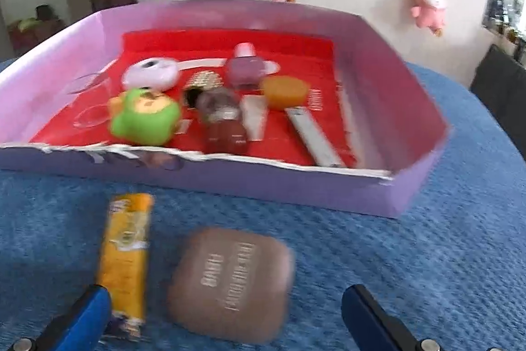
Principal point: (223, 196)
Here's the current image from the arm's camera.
xyz of the yellow tube relative to the camera, in centimetres, axes x right, y down, z forward.
=> (-4.5, 2.6, 12.1)
Could you estimate the x, y, z coordinates of the green toy relative to the camera? I'd like them in centimetres, and the axes are x right, y down, z forward.
=> (-4.9, -5.5, 15.6)
Locate the dark bottle in 3D relative to the camera. Output x, y, z in centimetres, where the axes are x right, y down, z forward.
=> (-0.1, -5.5, 16.7)
